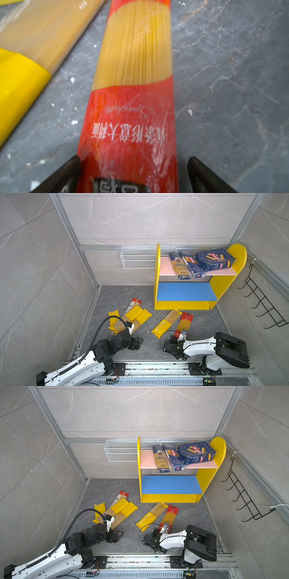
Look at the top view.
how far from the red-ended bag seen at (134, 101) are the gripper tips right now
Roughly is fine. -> I'd put it at 0.05 m.
